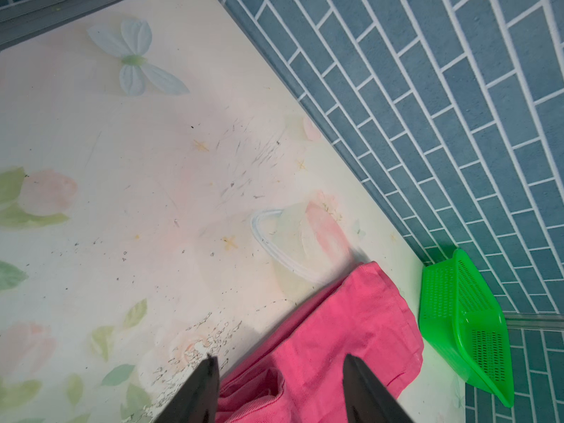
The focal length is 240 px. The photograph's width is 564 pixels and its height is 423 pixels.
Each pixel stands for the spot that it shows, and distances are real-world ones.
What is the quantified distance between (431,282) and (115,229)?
2.340 feet

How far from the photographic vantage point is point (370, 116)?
51.6 cm

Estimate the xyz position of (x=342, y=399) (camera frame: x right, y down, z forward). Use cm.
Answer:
(9.4, 27.3, 35.3)

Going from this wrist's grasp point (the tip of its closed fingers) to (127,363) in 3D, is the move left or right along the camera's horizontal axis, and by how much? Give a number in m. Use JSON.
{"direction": "left", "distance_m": 0.155}

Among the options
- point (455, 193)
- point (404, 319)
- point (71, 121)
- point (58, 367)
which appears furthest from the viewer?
point (455, 193)

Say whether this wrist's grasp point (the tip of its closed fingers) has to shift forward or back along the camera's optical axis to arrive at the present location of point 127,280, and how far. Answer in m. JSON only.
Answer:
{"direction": "forward", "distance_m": 0.157}

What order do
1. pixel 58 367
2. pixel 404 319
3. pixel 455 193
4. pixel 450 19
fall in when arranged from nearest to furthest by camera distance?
1. pixel 58 367
2. pixel 450 19
3. pixel 404 319
4. pixel 455 193

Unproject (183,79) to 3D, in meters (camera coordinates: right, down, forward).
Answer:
(-0.146, -0.181, 0.359)

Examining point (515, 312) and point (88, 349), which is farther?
point (515, 312)

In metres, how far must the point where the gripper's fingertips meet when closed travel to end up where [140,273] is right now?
0.228

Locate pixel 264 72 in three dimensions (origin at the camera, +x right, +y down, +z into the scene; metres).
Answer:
(-0.035, -0.251, 0.474)

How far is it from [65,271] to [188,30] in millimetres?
365

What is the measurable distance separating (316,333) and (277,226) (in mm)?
171

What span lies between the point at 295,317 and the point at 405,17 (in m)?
0.474

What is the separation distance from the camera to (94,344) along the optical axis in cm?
21.8

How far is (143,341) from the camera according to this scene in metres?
0.243

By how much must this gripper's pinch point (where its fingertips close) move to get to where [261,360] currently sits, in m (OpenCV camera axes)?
(-0.027, 0.128, 0.211)

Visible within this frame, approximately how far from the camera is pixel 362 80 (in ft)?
1.560

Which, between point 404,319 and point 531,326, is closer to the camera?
point 404,319

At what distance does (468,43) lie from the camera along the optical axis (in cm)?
38.2

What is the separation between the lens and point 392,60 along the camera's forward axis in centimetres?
43.6

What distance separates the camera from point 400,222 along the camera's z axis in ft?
2.204

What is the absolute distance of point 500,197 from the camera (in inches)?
20.28

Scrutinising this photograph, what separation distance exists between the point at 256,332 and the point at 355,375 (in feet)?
0.901

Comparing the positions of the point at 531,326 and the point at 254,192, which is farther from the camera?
the point at 531,326

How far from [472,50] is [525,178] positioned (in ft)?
0.875

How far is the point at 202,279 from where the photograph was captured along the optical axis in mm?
297
